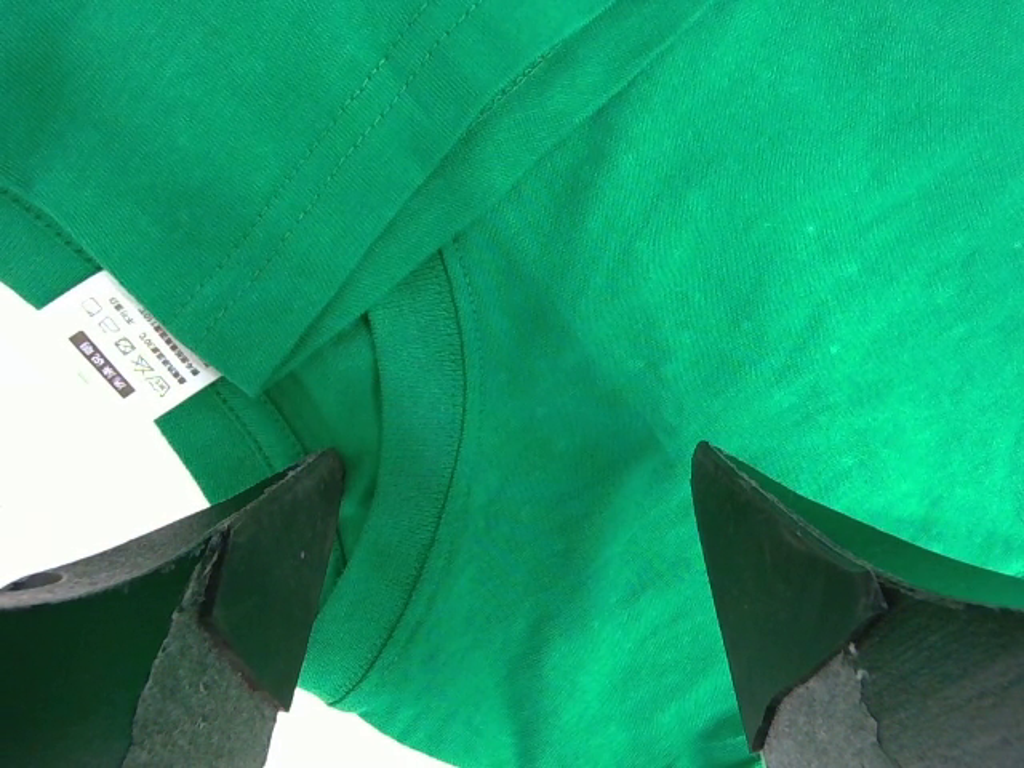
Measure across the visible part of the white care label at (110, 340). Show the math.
True size ≈ 3.3 cm
Opposite edges: (62, 296), (178, 402)
Size in pixels = √((178 − 62)² + (402 − 296)²) = 157 px
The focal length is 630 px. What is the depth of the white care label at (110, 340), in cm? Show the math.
Depth = focal length × true size ÷ size in pixels = 630 × 3.3 ÷ 157 = 13.2 cm
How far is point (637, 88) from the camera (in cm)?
13.1
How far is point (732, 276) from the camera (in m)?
0.15
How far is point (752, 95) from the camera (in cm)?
13.4
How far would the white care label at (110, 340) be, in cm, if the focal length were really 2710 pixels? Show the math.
Depth = focal length × true size ÷ size in pixels = 2710 × 3.3 ÷ 157 = 57.0 cm
